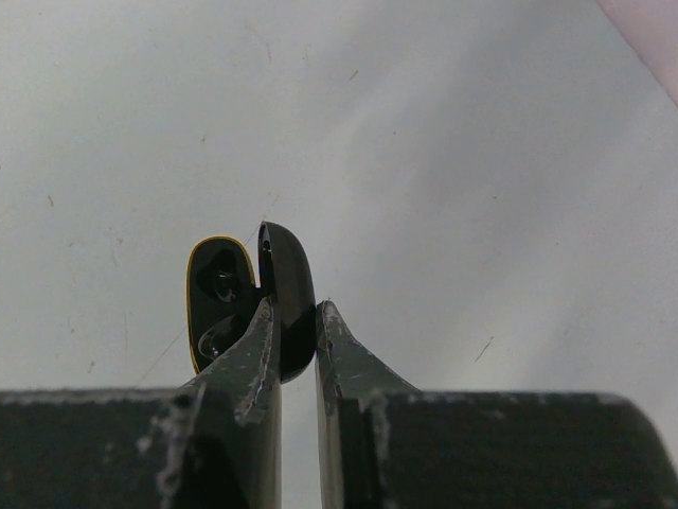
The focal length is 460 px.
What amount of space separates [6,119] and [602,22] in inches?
19.61

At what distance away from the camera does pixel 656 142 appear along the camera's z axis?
1.469ft

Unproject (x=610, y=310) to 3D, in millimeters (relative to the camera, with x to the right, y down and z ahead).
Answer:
(240, 50, 421)

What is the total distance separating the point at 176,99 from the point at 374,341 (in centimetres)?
22.7

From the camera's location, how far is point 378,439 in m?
0.033

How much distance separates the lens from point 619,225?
429mm

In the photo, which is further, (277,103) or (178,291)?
(277,103)

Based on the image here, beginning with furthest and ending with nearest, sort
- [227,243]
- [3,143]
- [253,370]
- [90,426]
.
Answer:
[3,143]
[227,243]
[253,370]
[90,426]

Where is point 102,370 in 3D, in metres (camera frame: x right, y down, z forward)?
(-0.155, 0.076, 0.284)

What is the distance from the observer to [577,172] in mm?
418

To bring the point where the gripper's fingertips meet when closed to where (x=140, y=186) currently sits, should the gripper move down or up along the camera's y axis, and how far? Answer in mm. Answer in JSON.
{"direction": "up", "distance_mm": 64}

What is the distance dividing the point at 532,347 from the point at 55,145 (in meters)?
0.392

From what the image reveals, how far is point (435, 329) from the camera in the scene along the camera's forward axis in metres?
0.364

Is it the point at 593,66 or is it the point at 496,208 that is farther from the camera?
the point at 593,66

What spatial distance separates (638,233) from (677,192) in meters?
0.063

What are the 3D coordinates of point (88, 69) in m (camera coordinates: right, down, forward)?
(-0.168, -0.124, 0.292)

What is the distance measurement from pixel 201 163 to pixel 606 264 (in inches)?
14.10

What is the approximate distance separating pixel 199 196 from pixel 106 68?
0.348ft

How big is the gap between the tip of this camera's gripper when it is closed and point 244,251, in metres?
0.030

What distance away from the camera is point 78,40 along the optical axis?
0.954 feet

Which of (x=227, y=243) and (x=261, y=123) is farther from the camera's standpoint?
(x=261, y=123)

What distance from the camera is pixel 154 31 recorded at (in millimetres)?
307

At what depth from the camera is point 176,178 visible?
0.306m

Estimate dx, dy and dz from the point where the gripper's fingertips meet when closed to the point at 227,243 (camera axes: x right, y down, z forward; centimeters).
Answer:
(-2.7, -2.2, 1.0)

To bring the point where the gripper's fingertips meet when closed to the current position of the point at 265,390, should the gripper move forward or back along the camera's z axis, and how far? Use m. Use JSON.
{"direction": "back", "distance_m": 0.073}

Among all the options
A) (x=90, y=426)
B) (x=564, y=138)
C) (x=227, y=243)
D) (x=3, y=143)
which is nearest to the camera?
(x=90, y=426)

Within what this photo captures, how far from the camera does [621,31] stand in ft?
1.445
